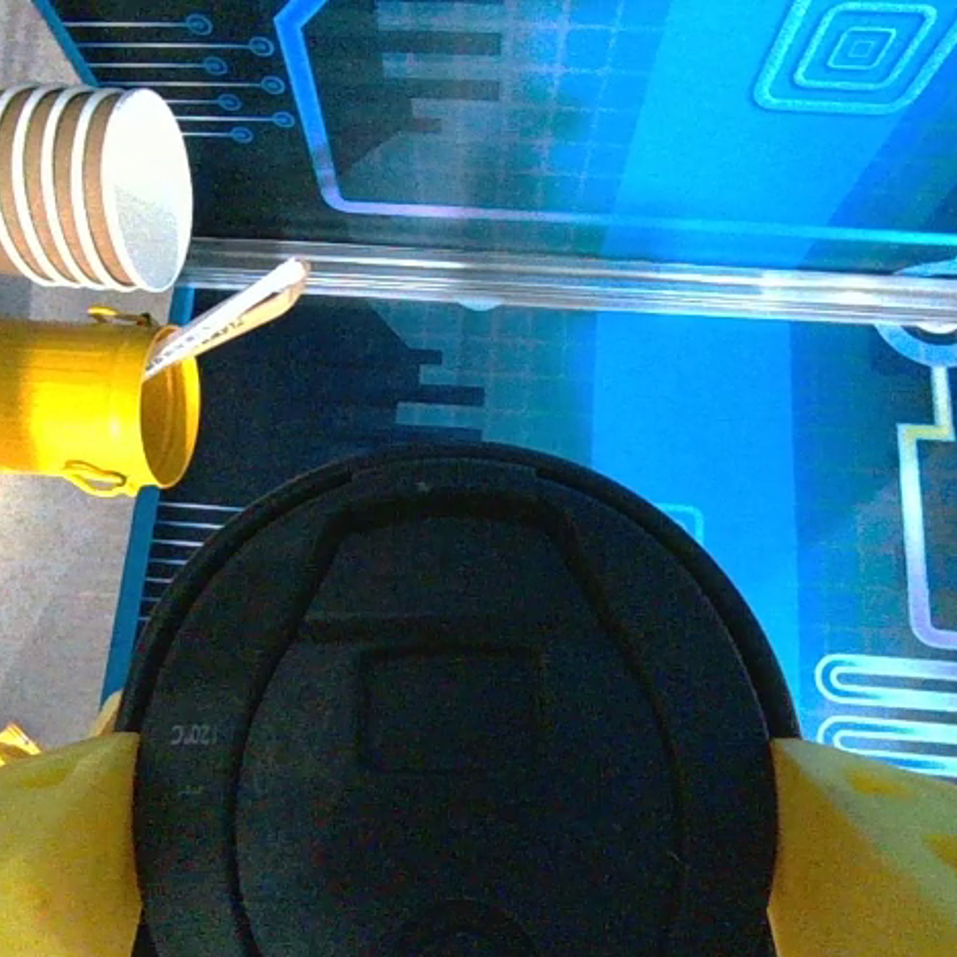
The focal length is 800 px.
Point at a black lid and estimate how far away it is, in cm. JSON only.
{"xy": [454, 706], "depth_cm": 9.1}
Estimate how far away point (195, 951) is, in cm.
8.3
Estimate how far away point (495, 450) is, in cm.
10.2
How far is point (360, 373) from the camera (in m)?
0.799
